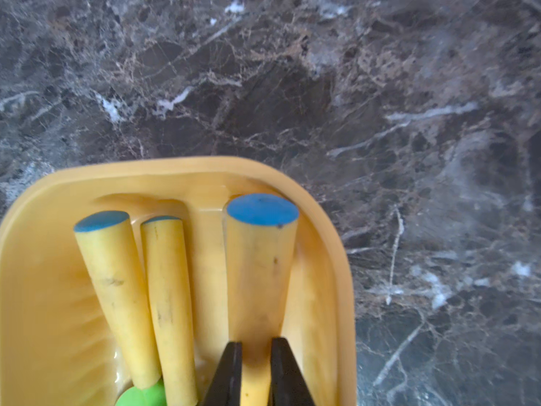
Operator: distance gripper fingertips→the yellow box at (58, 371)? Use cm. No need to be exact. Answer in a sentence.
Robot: Measured from the fingertips, the yellow box is 12 centimeters away.
